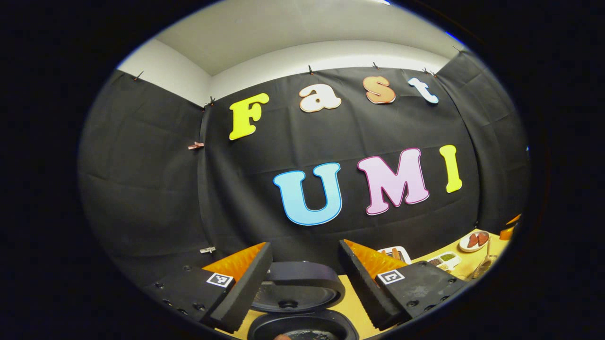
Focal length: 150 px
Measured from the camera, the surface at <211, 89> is 44.3 inches away.
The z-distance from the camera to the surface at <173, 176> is 24.6 inches.
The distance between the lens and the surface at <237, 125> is 35.3 inches.
